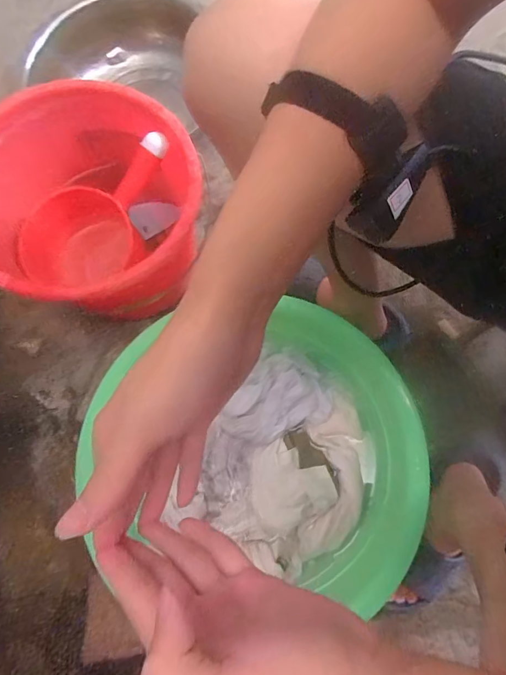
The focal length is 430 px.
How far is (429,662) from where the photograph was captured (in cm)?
20.9

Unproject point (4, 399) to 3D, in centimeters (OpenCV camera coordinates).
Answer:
(-39.9, 10.1, 74.1)

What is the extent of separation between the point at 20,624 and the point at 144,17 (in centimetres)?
108.7

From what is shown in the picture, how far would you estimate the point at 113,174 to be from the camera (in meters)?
0.728

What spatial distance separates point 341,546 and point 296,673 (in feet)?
1.528

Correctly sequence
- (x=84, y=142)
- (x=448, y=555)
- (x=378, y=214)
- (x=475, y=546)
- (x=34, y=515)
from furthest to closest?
1. (x=34, y=515)
2. (x=84, y=142)
3. (x=448, y=555)
4. (x=475, y=546)
5. (x=378, y=214)

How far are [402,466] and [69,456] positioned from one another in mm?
564

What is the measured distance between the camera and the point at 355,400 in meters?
0.631

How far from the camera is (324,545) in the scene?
0.614 m

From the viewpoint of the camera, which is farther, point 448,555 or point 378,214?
point 448,555

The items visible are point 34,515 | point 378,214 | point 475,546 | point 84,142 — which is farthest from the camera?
point 34,515

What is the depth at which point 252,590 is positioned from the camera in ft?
0.828

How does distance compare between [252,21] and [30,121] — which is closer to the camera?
[252,21]

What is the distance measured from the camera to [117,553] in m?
0.263

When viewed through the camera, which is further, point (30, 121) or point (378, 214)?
point (30, 121)

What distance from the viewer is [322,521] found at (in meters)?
0.613

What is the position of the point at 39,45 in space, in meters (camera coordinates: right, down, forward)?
(-0.400, -0.555, 0.838)

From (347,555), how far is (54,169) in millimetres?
715

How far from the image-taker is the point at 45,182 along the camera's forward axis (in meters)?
0.676

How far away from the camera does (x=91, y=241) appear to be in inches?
28.25

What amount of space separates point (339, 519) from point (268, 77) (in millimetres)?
554

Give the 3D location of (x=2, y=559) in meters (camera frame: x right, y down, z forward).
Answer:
(-0.392, 0.353, 0.731)

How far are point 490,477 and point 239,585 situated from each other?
0.560 m
